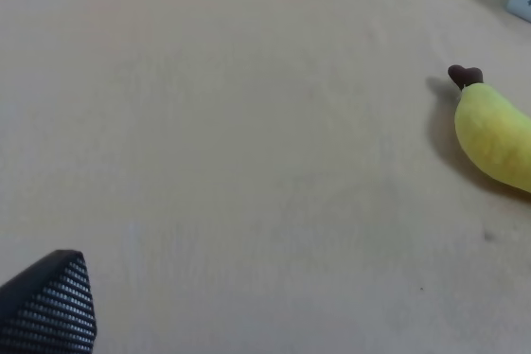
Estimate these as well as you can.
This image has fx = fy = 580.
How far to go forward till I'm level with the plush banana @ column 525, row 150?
That'd be 25.7 centimetres.
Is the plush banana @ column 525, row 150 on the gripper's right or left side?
Confirmed: right.
